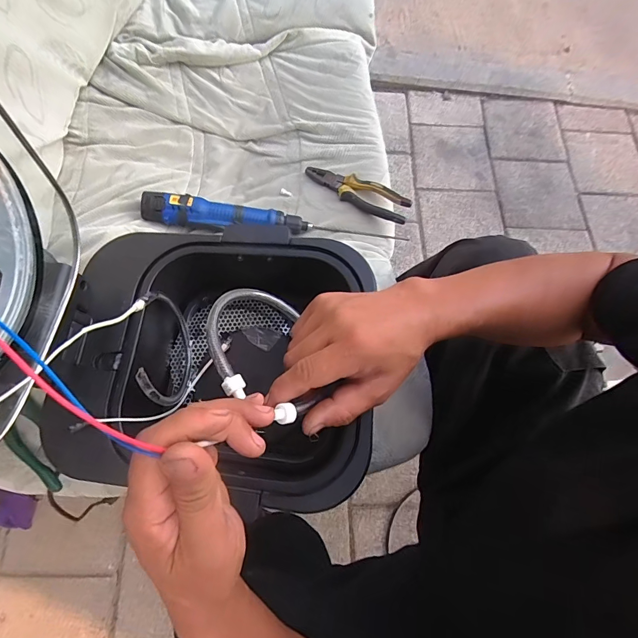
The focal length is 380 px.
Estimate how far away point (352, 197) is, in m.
0.65
